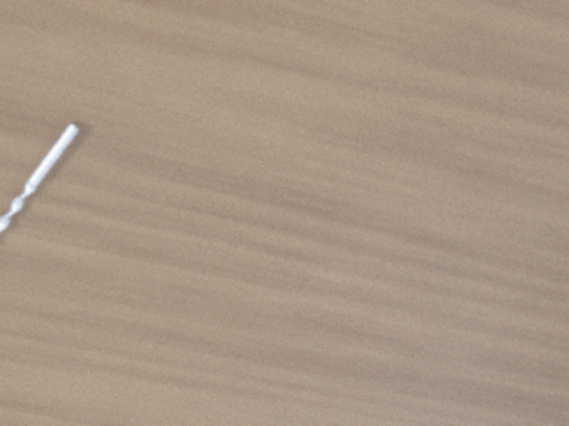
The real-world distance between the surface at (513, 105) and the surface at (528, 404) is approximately 0.145 m.
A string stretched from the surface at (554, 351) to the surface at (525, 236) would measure 0.063 m.
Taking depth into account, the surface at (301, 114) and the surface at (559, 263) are 0.120 m apart.
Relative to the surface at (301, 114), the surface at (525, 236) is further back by 0.039 m.
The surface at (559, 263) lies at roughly 0.290 m from the camera.
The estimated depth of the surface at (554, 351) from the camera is 0.314 m.
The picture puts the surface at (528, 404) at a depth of 0.329 m.
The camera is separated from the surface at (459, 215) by 0.272 m.
